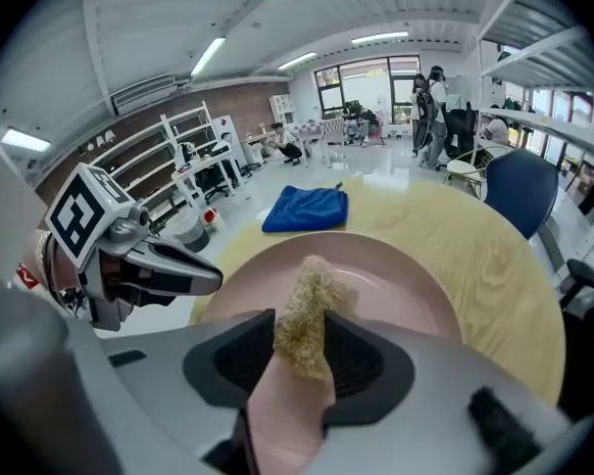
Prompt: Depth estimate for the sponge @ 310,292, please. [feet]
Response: 0.4 feet

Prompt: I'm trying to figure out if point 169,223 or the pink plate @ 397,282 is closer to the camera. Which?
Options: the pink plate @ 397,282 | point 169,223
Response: the pink plate @ 397,282

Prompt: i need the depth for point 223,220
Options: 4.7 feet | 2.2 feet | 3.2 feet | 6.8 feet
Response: 6.8 feet

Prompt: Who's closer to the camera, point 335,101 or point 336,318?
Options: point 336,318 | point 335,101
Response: point 336,318

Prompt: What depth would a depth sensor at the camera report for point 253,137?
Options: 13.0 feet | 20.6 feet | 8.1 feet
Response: 13.0 feet

